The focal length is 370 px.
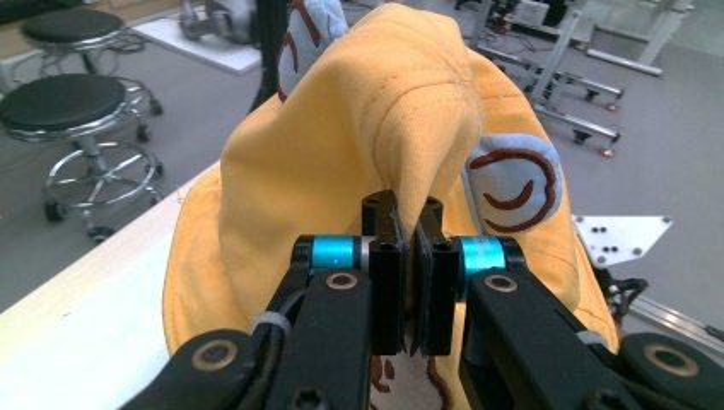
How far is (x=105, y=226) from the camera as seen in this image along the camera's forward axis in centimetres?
120.9

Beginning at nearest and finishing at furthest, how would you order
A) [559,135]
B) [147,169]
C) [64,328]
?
[64,328] → [147,169] → [559,135]

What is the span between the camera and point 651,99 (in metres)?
2.430

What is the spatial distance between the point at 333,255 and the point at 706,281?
1.879 metres

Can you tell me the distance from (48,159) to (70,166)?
0.725ft

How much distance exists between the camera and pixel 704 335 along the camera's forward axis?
122.7cm

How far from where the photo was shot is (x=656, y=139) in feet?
6.863

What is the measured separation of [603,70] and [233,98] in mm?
2601

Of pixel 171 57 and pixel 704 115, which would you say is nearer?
pixel 171 57

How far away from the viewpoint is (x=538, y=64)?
245.5cm

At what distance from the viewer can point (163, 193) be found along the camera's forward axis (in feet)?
4.504

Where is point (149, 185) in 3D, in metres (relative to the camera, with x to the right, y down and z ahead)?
(-0.762, -0.071, 1.321)

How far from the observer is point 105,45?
1326 millimetres

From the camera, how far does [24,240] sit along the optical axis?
1175 millimetres

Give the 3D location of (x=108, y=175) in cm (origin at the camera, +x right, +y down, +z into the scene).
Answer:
(-85.1, -10.1, 123.4)

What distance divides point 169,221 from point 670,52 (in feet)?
13.322

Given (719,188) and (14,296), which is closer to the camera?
(14,296)
